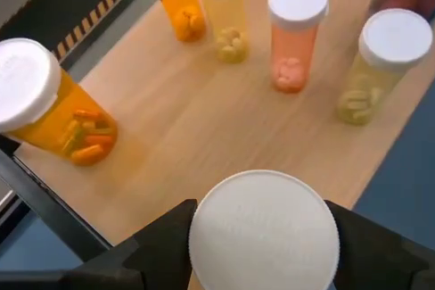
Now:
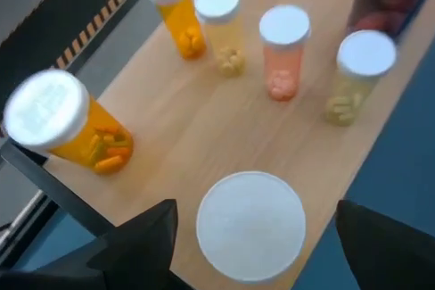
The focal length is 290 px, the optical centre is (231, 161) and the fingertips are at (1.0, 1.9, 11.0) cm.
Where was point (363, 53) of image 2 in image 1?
[393, 36]
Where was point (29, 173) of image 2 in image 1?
out of view
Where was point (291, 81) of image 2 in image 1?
[300, 71]
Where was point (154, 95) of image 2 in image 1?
[144, 79]
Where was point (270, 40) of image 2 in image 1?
[280, 15]
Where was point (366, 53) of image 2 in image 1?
[397, 35]
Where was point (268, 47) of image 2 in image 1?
[277, 24]
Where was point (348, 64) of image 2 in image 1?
[372, 48]
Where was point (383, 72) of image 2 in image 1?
[416, 60]
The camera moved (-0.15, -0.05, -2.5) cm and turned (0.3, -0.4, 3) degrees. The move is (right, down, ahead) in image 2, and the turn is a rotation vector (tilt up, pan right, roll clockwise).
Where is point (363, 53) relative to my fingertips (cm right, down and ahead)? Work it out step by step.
Match in image 1: (393, 36)
Lens distortion: small
Without the rotation = (393, 36) rotated by (-0.3, 0.4, -3) degrees = (389, 29)
Shift in x = 389 − 363 = 26 px
Pixels from centre = 389 − 231 = 158 px
Depth = (focal length × move right − pixels from centre × move ahead) / shift = (290 × (-0.15) − 158 × (-2.5)) / 26 = (-43.5 − (-395)) / 26 = 351.5 / 26 = 13.5 cm
Right of the camera = (x − centre x) × depth / focal length = (363 − 231) × 13.5 / 290 = 6.1 cm
Down from the camera = (y − centre y) × depth / focal length = (53 − 161) × 13.5 / 290 = -5.0 cm
From the fingertips = (right, down, depth) − fingertips = (6.1, -5.0, 13.5) − (1.0, 1.9, 11.0) = (5.1, -6.9, 2.5) cm
If I closed now, would that point be between the fingertips? no
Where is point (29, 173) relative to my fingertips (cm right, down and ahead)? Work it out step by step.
Match in image 1: out of view, so can't triangulate
Depth by eye ≈ 18.1 cm
Right of the camera ≈ -12.8 cm
Down from the camera ≈ 0.8 cm
From the fingertips = (right, down, depth) − fingertips = (-12.8, 0.8, 18.1) − (1.0, 1.9, 11.0) = (-13.8, -1.1, 7.1) cm
If I closed now, would that point be between the fingertips? no
